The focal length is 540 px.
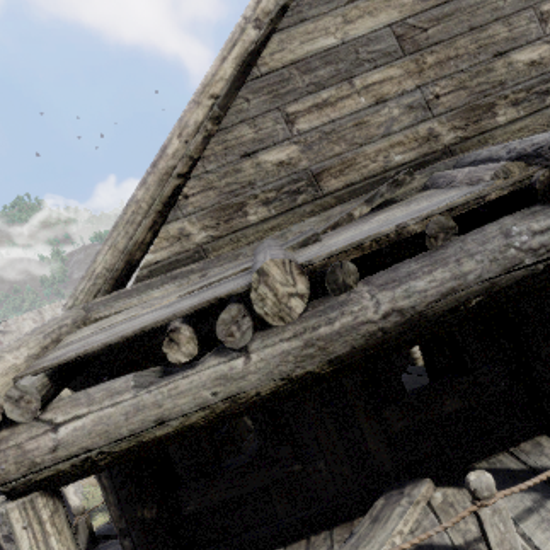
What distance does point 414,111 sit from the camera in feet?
20.9

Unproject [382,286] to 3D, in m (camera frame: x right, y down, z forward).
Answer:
(0.75, 0.09, 3.76)

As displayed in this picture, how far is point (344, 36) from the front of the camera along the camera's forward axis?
21.2ft

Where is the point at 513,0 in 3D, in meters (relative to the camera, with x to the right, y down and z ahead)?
(2.64, -2.94, 6.33)

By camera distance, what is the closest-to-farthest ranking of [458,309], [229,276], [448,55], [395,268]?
[458,309], [395,268], [229,276], [448,55]

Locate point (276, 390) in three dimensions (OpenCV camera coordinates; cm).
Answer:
(2, 81, 376)

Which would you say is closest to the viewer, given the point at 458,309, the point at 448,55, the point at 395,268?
the point at 458,309

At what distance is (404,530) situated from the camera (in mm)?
4451

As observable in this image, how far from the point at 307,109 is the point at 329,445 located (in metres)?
3.69

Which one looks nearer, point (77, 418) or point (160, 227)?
point (77, 418)

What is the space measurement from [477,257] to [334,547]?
313 centimetres

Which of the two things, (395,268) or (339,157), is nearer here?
(395,268)

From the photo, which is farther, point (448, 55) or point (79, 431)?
point (448, 55)

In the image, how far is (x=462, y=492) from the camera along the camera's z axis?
4.88 meters

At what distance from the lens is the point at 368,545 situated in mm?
4335

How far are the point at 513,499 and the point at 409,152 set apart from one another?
12.8 feet

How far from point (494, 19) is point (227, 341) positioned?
4958 millimetres

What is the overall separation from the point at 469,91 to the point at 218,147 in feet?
9.32

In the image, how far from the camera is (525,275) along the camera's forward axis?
11.7ft

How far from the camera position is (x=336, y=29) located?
6.49m

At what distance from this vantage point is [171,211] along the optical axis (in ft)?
21.4

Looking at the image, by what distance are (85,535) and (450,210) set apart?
8.04m

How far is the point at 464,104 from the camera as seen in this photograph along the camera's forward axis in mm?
6314
